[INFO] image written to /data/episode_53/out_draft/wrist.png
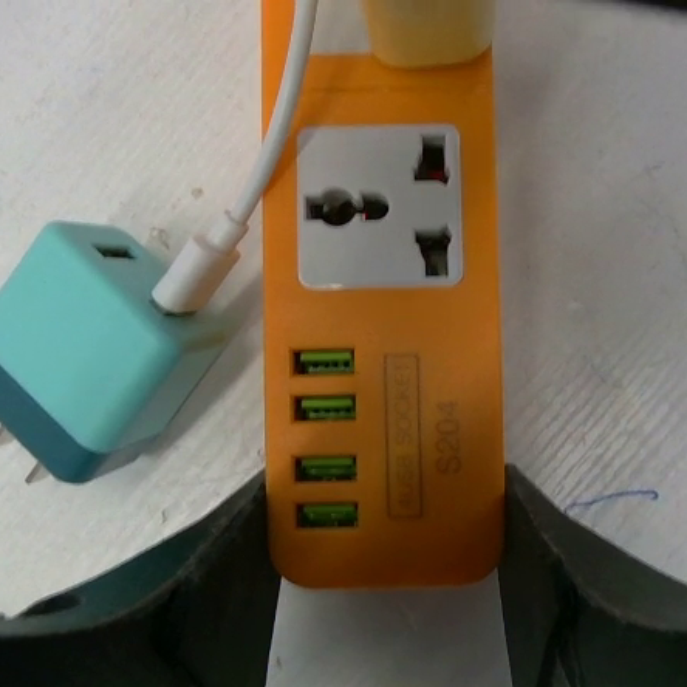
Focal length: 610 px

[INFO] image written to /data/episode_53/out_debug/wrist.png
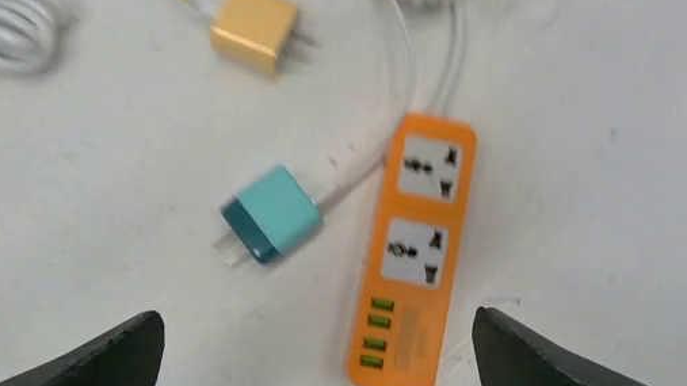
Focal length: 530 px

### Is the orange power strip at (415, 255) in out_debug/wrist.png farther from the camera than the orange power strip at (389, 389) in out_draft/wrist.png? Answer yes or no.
Yes

